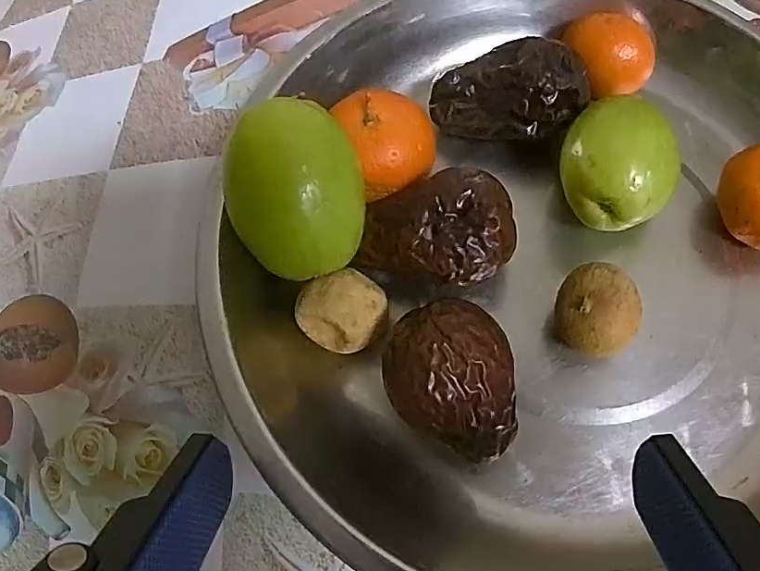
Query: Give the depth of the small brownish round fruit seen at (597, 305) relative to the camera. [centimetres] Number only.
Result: 15
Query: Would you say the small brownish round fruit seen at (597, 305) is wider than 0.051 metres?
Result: No.
